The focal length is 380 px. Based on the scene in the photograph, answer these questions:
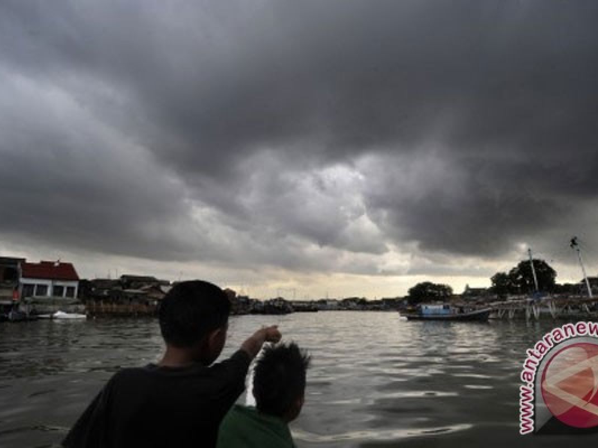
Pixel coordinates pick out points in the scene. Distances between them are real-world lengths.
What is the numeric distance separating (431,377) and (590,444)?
554cm

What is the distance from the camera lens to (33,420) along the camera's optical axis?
22.3ft

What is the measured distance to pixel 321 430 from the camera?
5.98m

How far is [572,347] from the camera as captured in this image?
3192 mm

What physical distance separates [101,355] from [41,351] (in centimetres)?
375

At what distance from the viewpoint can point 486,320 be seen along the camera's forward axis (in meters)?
55.3

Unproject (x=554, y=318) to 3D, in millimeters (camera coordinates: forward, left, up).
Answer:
(56430, -39051, -14429)

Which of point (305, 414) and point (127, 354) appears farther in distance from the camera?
point (127, 354)

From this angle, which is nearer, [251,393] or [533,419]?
[251,393]

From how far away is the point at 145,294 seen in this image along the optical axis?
7267 cm

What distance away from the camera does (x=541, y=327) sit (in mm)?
37234

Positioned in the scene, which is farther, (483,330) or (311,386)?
(483,330)

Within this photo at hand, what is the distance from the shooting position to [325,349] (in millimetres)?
18930

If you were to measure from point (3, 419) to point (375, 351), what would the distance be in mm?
13948

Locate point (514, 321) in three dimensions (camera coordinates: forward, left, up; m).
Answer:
(53.92, -31.30, -14.22)

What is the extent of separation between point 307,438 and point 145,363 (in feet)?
32.5

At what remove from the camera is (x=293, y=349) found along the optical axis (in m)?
2.05

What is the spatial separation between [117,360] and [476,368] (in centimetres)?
1285

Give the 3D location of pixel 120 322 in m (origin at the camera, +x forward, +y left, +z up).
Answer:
(46.33, 21.36, -11.80)

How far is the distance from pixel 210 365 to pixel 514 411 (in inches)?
277

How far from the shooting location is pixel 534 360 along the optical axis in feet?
9.94

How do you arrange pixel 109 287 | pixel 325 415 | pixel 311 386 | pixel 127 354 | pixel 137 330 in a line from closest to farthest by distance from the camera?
pixel 325 415 → pixel 311 386 → pixel 127 354 → pixel 137 330 → pixel 109 287

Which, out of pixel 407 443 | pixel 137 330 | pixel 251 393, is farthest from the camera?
pixel 137 330
